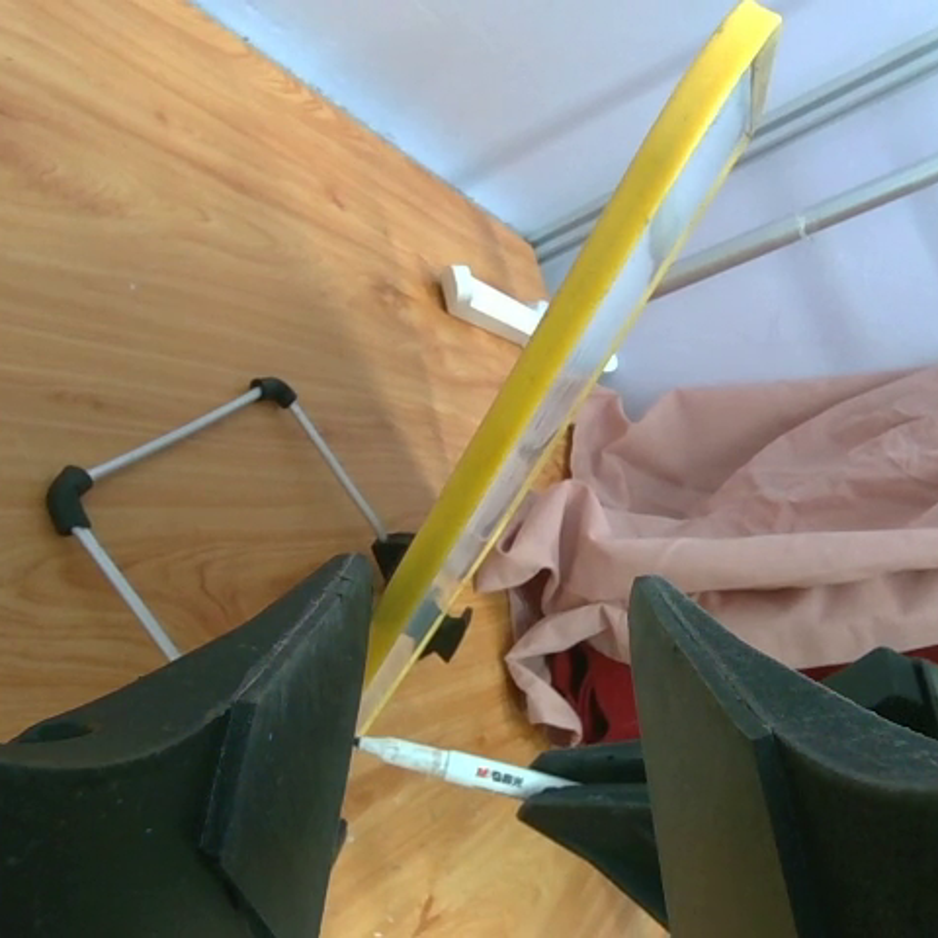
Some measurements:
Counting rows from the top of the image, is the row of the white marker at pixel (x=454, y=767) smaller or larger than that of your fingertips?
The row number is larger for the white marker at pixel (x=454, y=767).

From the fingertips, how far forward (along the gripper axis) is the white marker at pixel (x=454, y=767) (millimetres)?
That'd be 19 millimetres.

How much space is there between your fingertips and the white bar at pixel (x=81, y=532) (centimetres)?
19.8 centimetres.

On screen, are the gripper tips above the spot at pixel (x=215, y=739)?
Yes.

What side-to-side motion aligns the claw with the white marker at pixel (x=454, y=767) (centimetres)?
1.5 centimetres to the left, more or less.

